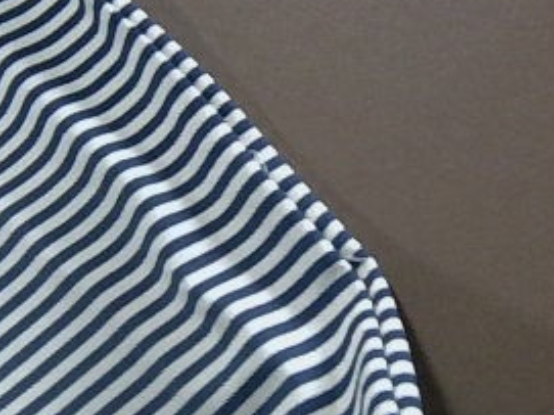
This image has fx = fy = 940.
In this picture, how far from the camera is pixel (111, 373)? Use a full sentence. Answer: The estimated depth of pixel (111, 373) from the camera is 23.4 centimetres.
How far are pixel (426, 137) and pixel (129, 125) from each other? Use a full sentence. Answer: The actual distance between pixel (426, 137) and pixel (129, 125) is close to 7.4 centimetres.
How far back from the lens is pixel (129, 125)? Use a full sentence. Answer: The distance between the lens and pixel (129, 125) is 24.0 centimetres.
Tell me the distance between the camera and pixel (426, 137). Use a full sentence. Answer: Seen from the camera, pixel (426, 137) lies at a depth of 22.1 centimetres.
Could you work out the distance between pixel (505, 379) and pixel (158, 264)? Use a full sentence. Answer: Taking depth into account, pixel (505, 379) and pixel (158, 264) are 8.6 centimetres apart.
